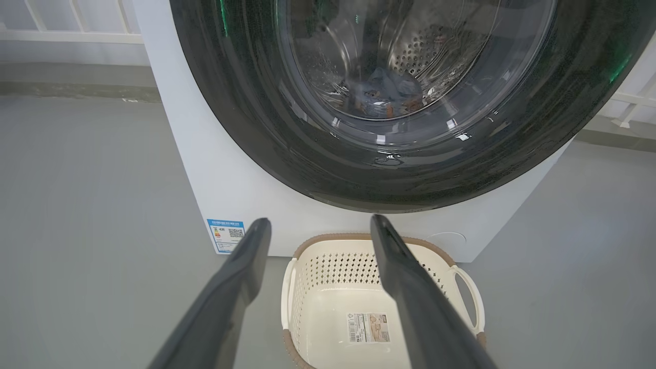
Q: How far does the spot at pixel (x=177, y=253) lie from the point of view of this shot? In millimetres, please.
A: That's 467 mm.
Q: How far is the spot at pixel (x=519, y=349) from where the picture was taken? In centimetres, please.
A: Approximately 41.7 cm.
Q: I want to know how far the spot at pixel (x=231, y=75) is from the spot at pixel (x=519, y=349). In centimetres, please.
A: 61.7 cm
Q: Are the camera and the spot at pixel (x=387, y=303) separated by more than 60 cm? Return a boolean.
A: False
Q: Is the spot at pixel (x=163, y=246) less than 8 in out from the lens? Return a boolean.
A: False
